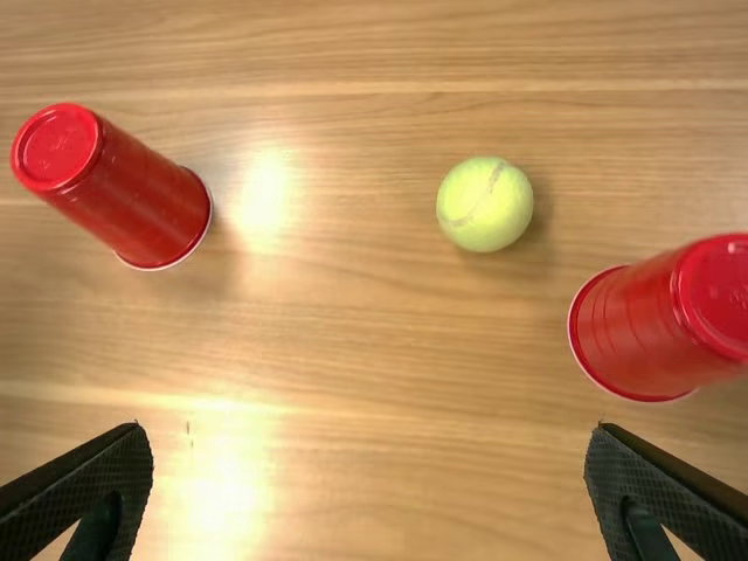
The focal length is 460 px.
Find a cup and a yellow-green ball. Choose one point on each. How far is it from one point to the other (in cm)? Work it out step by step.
Cup: pixel (658, 326), depth ≈ 22.6 cm
Yellow-green ball: pixel (484, 201), depth ≈ 28.8 cm
Offset across the image ≈ 10.3 cm
Depth offset = 28.8 - 22.6 = 6.2 cm
Total distance = √(offset across the image² + depth offset²) = √(10.3² + 6.2²) = 12.0 cm
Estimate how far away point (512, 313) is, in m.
0.327
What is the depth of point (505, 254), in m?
0.339
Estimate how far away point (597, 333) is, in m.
0.282
